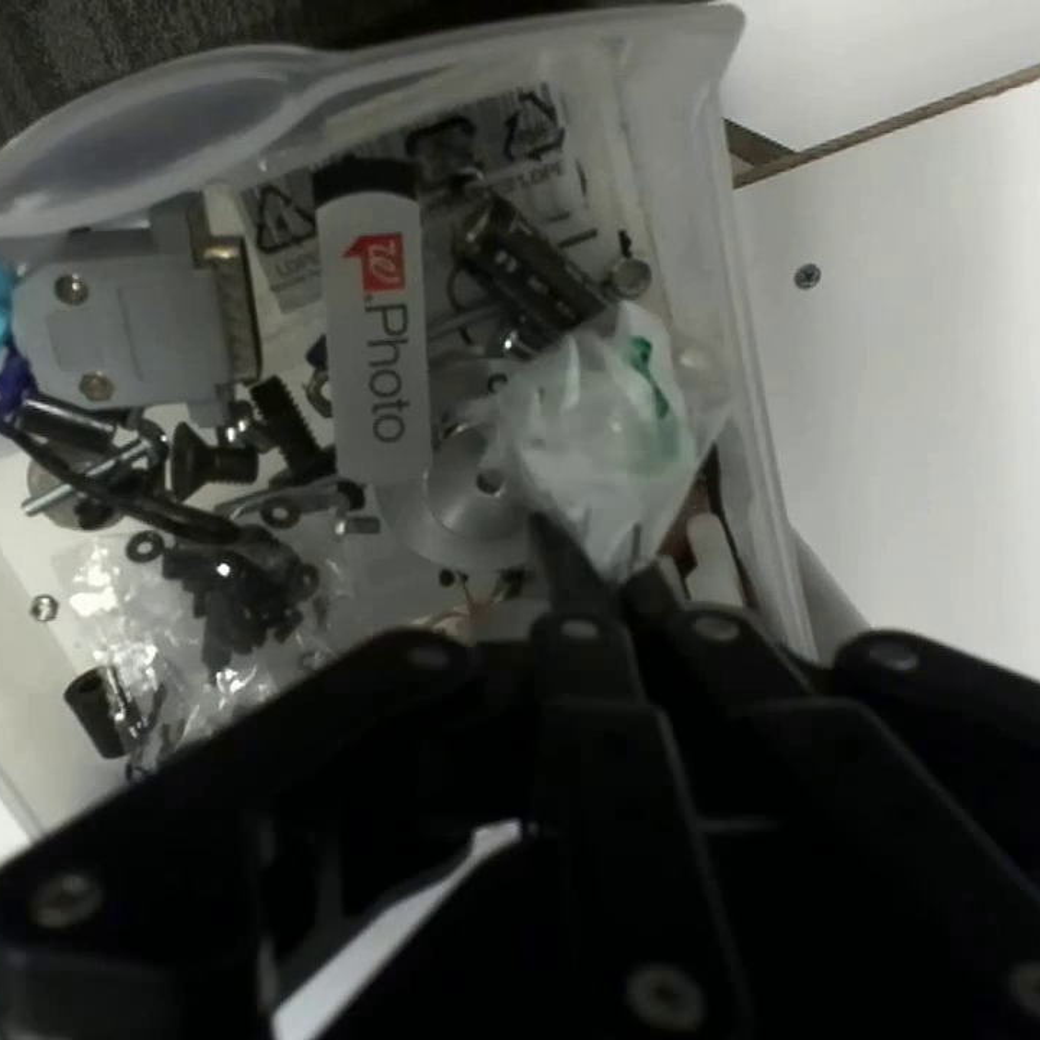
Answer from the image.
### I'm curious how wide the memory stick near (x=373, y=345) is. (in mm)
16 mm

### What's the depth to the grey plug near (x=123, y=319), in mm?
175 mm

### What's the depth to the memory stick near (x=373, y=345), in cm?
17.4 cm

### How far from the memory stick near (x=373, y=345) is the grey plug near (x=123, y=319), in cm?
4.2 cm

